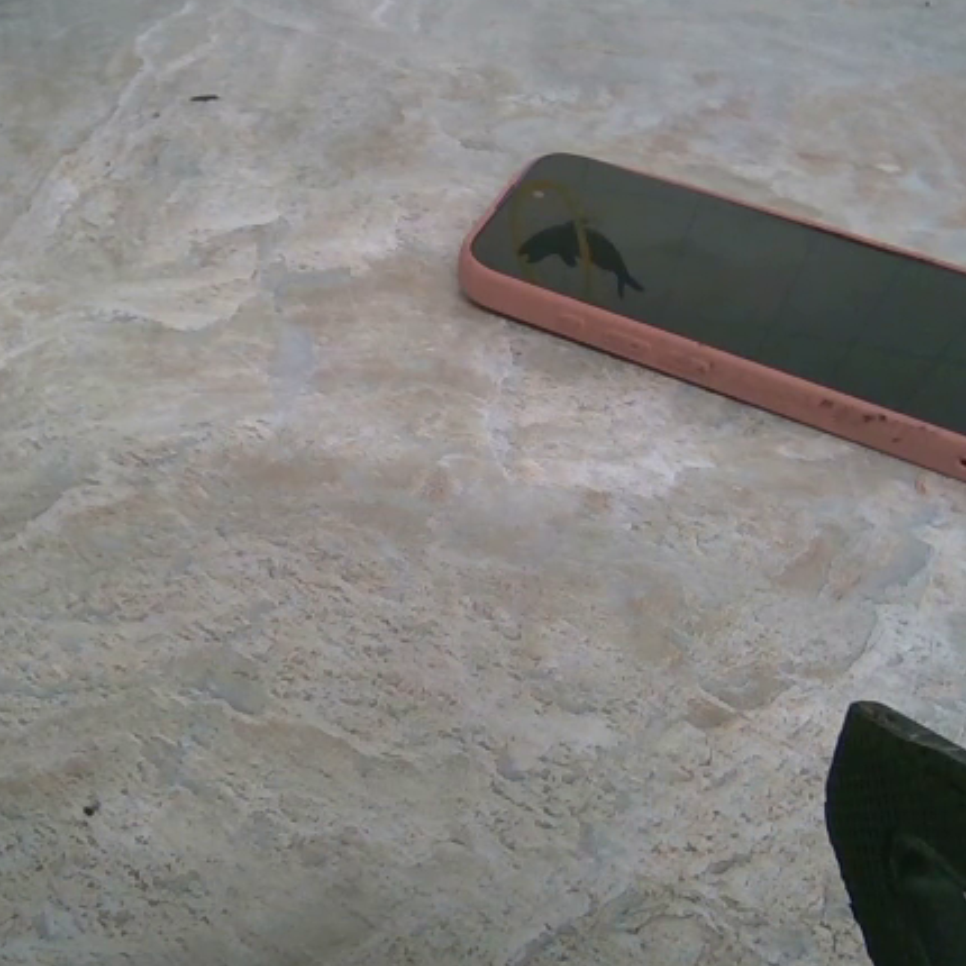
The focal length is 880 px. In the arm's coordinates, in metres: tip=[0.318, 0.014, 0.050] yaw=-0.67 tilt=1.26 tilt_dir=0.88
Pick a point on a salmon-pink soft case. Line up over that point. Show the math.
Salmon-pink soft case: pixel (778, 317)
Going straight down, the gripper lands at: (384, 902)
Offset right in the image ~ 0.095 m
Offset up in the image ~ 0.130 m
Image right, in the arm's axes = (cos(yaw), sin(yaw)) = (cos(-0.67), sin(-0.67)) = (0.784, -0.621)
Image up, in the arm's axes = (-sin(yaw), cos(yaw)) = (0.621, 0.784)
Move = offset right * image right + offset up * image up = 0.095 * (0.784, -0.621) + 0.130 * (0.621, 0.784) = (0.155, 0.043) m
Goal = tip + move = (0.318, 0.014) + (0.155, 0.043) = (0.473, 0.057) m
Length of the move = sqrt(0.155**2 + 0.043**2) = 0.161 m
Lined up before moving (within 0.02 m)? 0.161 >= 0.02, so no
